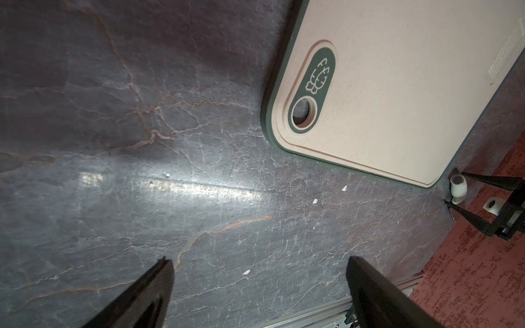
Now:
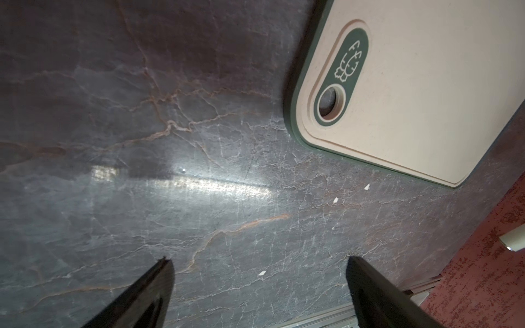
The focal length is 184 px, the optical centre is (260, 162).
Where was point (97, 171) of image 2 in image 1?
[84, 177]
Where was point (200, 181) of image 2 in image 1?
[184, 185]
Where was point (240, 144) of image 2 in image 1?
[221, 151]
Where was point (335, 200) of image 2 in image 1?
[315, 201]
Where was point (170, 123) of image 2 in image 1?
[154, 132]
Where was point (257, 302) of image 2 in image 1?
[243, 301]
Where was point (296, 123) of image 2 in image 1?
[272, 131]
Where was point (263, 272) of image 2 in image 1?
[248, 271]
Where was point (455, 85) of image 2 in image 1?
[420, 95]
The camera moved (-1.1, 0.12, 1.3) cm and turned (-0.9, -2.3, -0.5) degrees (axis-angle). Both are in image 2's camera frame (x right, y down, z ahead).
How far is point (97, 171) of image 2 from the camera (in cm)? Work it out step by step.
Match in image 1: (84, 177)
Lens distortion: small
With the camera's turn undone = (84, 177) rotated by (0.9, 2.3, 0.5) degrees = (98, 172)
Parallax in x = 98 - 97 = 1 px, too small to triangulate
Estimated depth ~ 10.9 cm
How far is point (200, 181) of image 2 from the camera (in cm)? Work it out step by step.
Match in image 1: (184, 185)
Lens distortion: small
With the camera's turn undone = (184, 185) rotated by (0.9, 2.3, 0.5) degrees = (192, 181)
Parallax in x = 192 - 200 = -8 px, too small to triangulate
Estimated depth ~ 13.7 cm
